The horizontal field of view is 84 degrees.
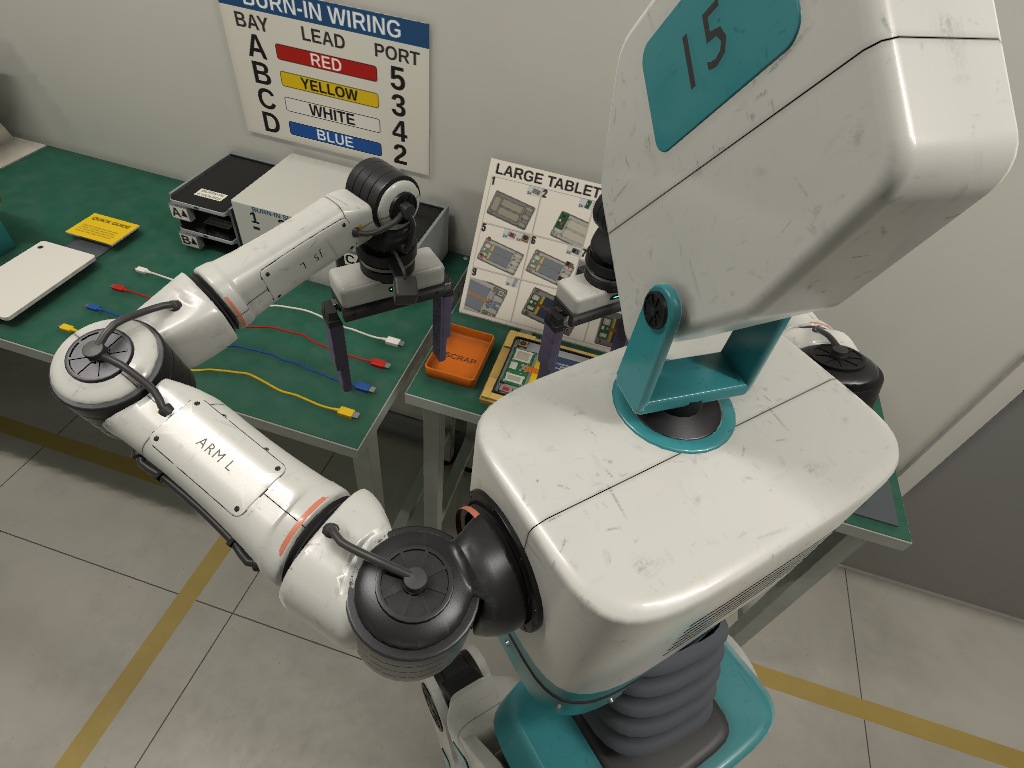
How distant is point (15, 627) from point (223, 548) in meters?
0.468

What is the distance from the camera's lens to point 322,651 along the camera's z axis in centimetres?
141.3

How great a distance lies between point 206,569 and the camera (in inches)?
59.77

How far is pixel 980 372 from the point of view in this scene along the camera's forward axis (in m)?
1.162

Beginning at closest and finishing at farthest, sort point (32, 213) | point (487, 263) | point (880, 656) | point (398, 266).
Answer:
1. point (398, 266)
2. point (487, 263)
3. point (32, 213)
4. point (880, 656)

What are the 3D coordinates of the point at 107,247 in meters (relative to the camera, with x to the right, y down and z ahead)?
(-0.839, -0.283, 1.186)

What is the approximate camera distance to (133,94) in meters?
1.269

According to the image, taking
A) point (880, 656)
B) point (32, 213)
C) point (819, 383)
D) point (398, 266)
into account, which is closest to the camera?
point (819, 383)

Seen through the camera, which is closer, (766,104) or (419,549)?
(766,104)

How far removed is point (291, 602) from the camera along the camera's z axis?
0.392 meters

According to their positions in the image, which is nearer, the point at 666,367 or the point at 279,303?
the point at 666,367

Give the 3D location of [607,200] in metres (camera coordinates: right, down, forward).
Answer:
(0.075, -0.144, 0.448)

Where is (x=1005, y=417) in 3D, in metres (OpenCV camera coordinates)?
(1.054, 0.072, 1.221)

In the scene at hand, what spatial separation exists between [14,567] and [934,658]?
245.6 cm

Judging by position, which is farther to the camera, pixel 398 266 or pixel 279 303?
pixel 279 303

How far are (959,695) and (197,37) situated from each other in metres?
2.383

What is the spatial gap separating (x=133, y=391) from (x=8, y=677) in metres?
1.378

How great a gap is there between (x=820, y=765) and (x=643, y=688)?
1.141 m

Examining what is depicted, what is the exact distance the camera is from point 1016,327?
1.078 m

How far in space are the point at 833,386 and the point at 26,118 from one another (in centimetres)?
184.8

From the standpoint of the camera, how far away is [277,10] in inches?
41.34

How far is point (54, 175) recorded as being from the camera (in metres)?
1.348

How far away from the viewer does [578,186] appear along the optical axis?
3.486 feet
